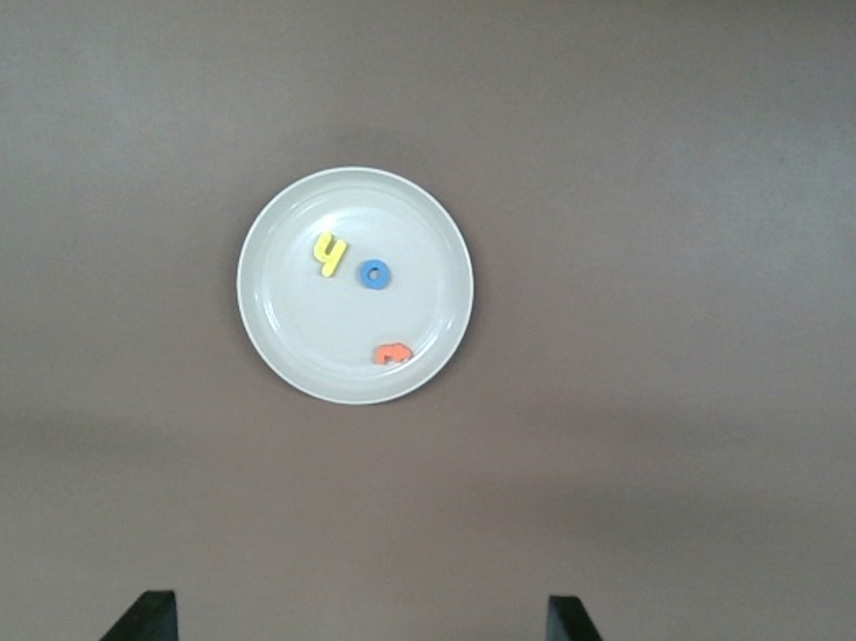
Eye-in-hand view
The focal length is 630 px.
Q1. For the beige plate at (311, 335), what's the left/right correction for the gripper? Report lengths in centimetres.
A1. Best guess: 7 centimetres left.

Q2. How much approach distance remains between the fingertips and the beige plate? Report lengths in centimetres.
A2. The beige plate: 40 centimetres.

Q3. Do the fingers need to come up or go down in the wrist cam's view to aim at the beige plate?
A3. That's a move up.

